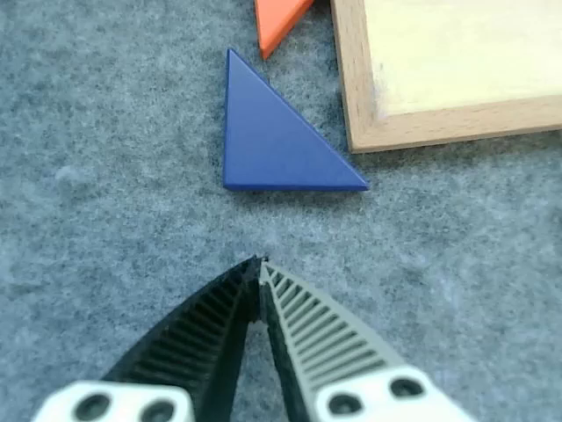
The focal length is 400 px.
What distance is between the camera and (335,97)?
0.451 feet

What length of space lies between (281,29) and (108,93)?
0.064m

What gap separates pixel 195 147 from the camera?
5.43 inches

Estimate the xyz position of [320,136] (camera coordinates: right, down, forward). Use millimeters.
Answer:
(13, -24, 128)

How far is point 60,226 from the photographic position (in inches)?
5.40

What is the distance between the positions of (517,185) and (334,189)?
62 mm

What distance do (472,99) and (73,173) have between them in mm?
138

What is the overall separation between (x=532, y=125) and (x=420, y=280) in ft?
0.197

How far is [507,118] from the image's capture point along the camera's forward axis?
0.126 m

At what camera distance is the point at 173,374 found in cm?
8.2

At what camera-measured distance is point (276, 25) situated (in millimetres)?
131

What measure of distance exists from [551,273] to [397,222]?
52mm

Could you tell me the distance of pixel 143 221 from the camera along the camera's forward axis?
136 millimetres

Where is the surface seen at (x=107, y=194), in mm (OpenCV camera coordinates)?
(-60, -6, 138)

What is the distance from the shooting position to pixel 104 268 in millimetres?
136

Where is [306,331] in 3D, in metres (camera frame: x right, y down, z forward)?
(0.006, 0.028, 0.091)

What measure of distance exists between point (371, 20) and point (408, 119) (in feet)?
0.119

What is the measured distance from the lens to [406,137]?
0.415 feet
